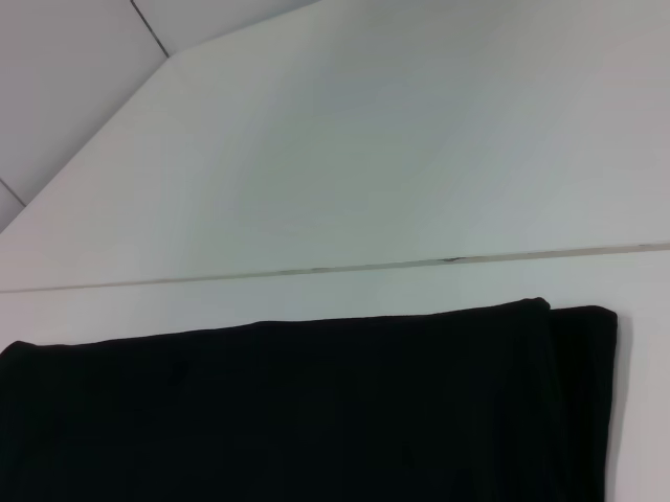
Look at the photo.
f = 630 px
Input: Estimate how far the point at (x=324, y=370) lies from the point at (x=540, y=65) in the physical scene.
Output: About 34.5 centimetres
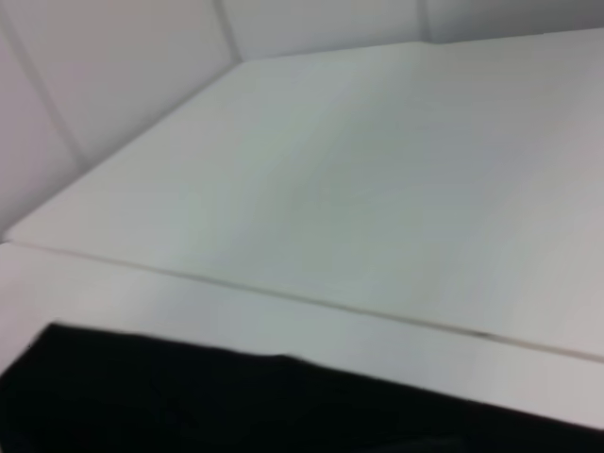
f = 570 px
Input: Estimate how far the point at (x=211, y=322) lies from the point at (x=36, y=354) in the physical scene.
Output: About 17.7 centimetres
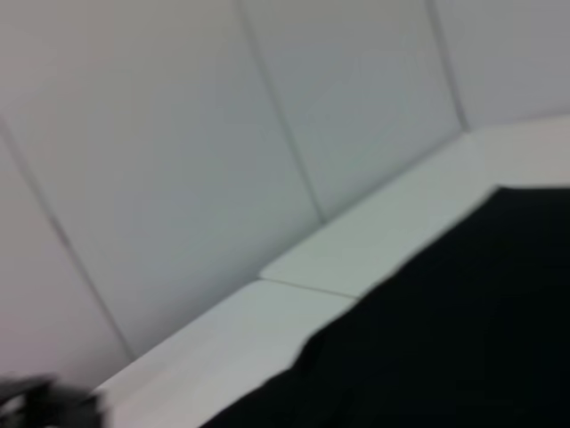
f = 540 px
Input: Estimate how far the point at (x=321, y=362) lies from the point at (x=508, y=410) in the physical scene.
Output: About 19.7 centimetres
